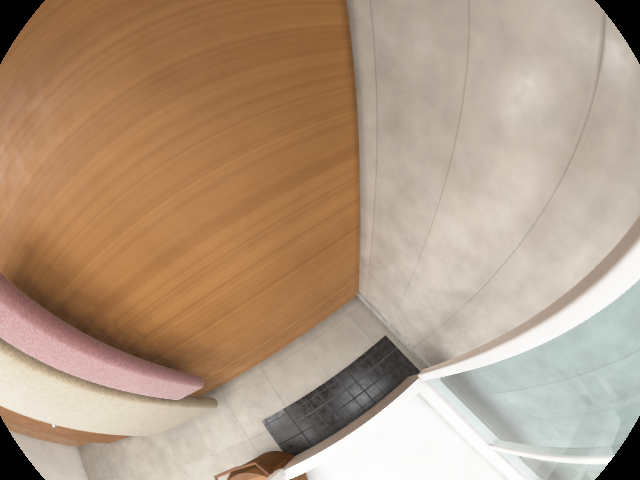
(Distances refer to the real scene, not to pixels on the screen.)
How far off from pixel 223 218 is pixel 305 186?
327 millimetres

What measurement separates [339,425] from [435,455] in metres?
0.792

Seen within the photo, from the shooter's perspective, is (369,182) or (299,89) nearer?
(299,89)

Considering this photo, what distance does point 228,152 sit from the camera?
560 millimetres

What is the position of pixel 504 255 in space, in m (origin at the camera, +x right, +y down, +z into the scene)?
(0.567, 0.048, 0.508)

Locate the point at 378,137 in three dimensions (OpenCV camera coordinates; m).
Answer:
(0.214, -0.376, 0.728)

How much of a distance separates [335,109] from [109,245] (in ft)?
2.846

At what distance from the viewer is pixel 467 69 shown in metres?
0.319

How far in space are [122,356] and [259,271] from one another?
0.712 metres

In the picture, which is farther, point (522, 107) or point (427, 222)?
point (427, 222)

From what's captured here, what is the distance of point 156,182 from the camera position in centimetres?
47.1

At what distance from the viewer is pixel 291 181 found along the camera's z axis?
76.6 cm

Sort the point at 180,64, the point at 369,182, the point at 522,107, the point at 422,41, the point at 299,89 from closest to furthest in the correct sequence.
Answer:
1. the point at 522,107
2. the point at 180,64
3. the point at 422,41
4. the point at 299,89
5. the point at 369,182

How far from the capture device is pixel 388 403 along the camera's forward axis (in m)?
1.035

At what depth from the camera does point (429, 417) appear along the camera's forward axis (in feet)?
3.563

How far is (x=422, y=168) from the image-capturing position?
0.643 meters

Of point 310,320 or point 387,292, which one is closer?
point 387,292

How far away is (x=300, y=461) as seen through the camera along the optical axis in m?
0.839

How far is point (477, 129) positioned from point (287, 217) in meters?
0.721

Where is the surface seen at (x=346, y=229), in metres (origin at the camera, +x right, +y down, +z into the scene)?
(0.142, -0.056, 1.172)

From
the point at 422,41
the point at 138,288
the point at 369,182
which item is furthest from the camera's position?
the point at 369,182

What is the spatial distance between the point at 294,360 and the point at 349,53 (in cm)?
198.7

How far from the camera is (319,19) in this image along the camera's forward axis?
1.364ft
